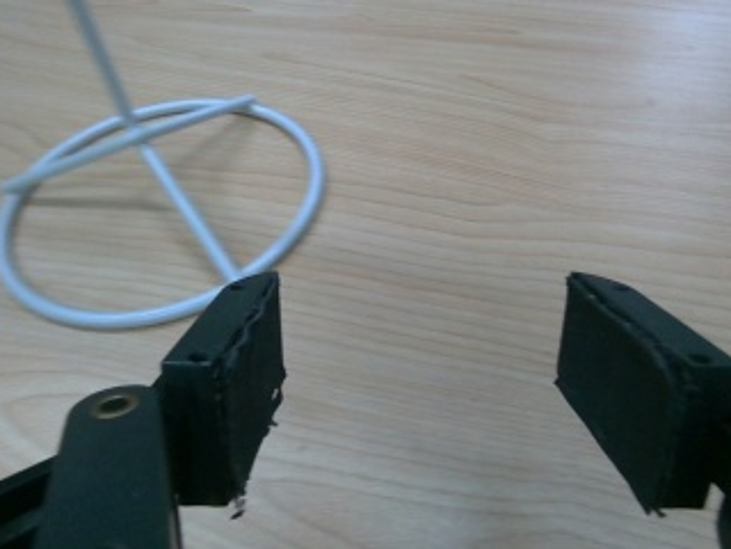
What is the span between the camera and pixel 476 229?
19.1 centimetres

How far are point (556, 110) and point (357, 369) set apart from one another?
0.542ft

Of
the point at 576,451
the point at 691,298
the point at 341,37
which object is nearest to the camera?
the point at 576,451

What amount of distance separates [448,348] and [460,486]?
0.042m

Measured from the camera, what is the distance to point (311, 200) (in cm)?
20.0

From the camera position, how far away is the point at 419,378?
0.153 metres

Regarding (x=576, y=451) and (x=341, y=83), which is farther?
(x=341, y=83)

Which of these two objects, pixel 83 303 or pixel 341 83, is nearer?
pixel 83 303

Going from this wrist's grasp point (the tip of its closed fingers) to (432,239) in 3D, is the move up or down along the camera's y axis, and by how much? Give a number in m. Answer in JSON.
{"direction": "up", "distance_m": 0.020}

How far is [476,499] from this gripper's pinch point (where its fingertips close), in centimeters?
5.8

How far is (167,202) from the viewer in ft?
0.697

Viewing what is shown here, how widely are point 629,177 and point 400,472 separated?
0.506 ft

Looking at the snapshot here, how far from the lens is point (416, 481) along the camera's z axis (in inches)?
5.27

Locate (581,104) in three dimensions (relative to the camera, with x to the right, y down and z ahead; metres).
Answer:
(0.106, -0.083, 0.239)

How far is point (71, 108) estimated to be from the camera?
263mm

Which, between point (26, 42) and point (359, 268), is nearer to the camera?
point (359, 268)

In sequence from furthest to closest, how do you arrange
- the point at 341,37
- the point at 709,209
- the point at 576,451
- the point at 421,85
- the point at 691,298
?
the point at 341,37, the point at 421,85, the point at 709,209, the point at 691,298, the point at 576,451

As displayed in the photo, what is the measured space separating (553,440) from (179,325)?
0.125 metres

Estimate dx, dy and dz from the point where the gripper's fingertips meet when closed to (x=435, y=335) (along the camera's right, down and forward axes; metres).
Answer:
(0.011, 0.013, 0.050)

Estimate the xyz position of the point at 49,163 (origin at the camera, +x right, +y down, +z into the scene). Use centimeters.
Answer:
(-13.2, -4.6, 20.9)

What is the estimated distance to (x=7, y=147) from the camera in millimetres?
245

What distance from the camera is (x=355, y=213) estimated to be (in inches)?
7.89

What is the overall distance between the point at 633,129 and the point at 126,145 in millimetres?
219

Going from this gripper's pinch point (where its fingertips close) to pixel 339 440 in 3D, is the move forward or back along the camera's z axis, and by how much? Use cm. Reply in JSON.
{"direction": "forward", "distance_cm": 3.1}

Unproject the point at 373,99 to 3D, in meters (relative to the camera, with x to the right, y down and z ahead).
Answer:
(0.004, -0.089, 0.252)

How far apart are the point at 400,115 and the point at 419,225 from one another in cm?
7.6

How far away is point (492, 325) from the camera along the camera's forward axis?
0.163 meters
